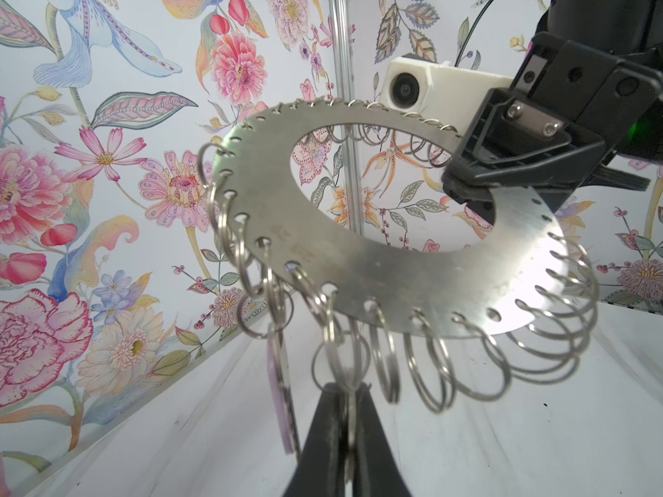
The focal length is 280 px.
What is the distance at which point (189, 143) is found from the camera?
1.736 ft

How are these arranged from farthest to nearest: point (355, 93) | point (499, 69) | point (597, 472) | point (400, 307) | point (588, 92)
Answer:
point (355, 93) > point (499, 69) > point (597, 472) > point (588, 92) > point (400, 307)

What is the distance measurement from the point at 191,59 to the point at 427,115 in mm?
498

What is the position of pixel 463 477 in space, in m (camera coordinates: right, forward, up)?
(0.155, 0.324, -0.250)

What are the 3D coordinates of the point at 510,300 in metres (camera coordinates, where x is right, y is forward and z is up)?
(0.055, 0.082, -0.015)

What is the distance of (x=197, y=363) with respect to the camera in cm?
58.8

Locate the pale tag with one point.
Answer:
(283,387)

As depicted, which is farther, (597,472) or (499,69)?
(499,69)

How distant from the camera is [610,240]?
0.552m

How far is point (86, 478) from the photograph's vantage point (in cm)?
39.4

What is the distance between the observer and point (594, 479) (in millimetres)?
303

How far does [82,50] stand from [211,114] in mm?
189

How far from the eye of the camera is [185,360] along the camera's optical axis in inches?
22.90

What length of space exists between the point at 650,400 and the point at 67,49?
35.74 inches

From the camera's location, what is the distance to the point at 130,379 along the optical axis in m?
0.510

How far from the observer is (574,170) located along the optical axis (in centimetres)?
13.5

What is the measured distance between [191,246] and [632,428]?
727 millimetres
